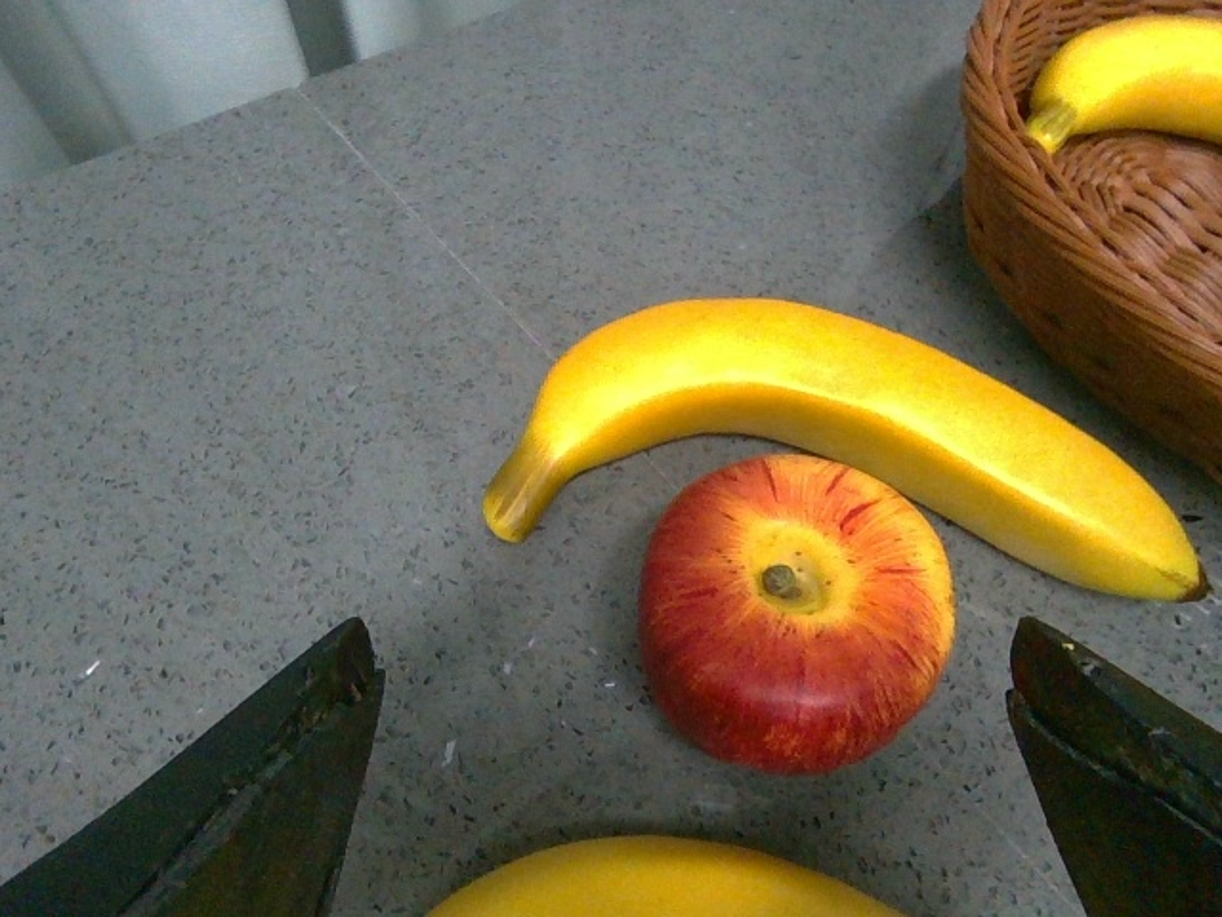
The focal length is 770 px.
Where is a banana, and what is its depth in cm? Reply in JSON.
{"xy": [808, 377], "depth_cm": 21.5}
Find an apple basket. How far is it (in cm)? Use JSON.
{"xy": [1096, 237], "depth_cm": 20.8}
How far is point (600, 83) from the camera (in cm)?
34.5
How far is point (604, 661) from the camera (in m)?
0.204
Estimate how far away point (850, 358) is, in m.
0.216
